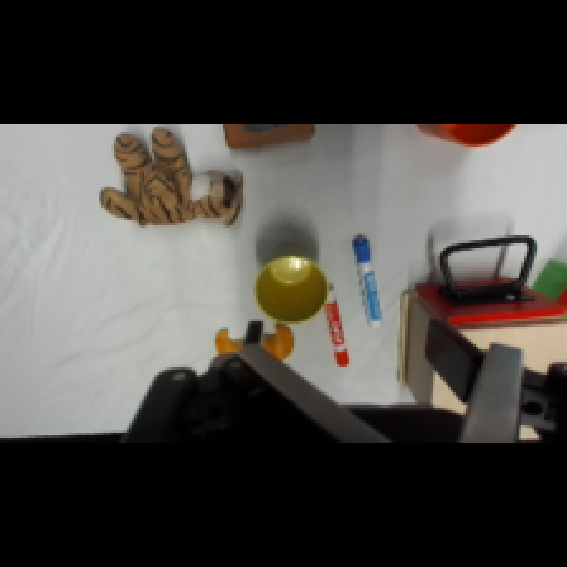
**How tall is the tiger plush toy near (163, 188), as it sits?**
7.4 centimeters

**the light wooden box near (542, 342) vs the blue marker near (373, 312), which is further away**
the blue marker

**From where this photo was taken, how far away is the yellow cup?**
37.6 centimeters

